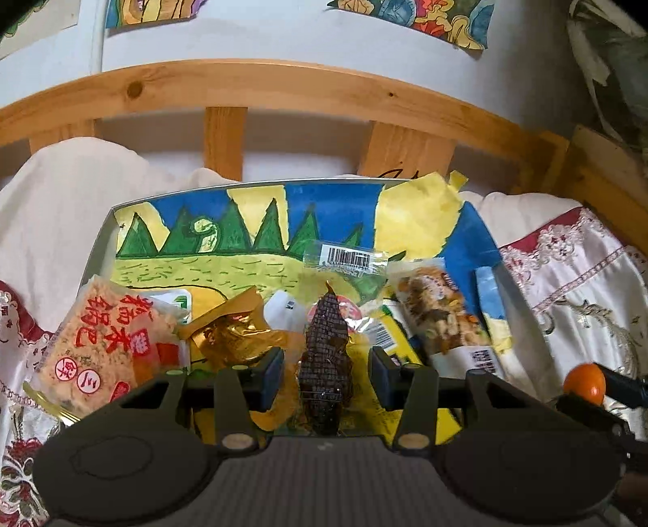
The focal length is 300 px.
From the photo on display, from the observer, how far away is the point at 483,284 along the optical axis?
0.241 meters

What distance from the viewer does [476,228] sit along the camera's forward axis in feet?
0.848

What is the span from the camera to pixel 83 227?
21.7cm

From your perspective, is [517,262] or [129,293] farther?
[517,262]

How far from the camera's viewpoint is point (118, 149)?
0.233 meters

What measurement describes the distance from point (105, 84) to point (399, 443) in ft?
1.273

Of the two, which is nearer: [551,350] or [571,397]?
[571,397]

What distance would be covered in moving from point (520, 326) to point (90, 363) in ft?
1.029

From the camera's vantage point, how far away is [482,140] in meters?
0.332

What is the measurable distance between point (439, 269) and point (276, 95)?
0.235 metres

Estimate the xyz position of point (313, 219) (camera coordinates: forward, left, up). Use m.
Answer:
(0.275, 0.012, 0.058)

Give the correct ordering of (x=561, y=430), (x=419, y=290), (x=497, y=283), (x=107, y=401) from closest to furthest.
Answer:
(x=561, y=430), (x=107, y=401), (x=419, y=290), (x=497, y=283)

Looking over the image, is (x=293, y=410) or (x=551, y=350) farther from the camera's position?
(x=551, y=350)

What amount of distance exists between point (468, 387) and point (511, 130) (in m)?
0.407

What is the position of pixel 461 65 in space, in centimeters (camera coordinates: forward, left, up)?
(31.6, -19.4, 31.2)

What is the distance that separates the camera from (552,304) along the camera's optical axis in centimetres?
23.6

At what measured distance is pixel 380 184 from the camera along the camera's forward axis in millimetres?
287

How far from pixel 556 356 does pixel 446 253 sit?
5.75 inches

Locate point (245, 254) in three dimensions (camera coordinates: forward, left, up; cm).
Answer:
(25.0, 6.9, 2.4)

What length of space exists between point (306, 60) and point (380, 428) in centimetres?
38.8

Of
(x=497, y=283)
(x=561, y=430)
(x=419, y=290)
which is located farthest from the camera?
(x=497, y=283)

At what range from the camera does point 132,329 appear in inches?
6.39

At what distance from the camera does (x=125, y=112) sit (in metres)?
0.234
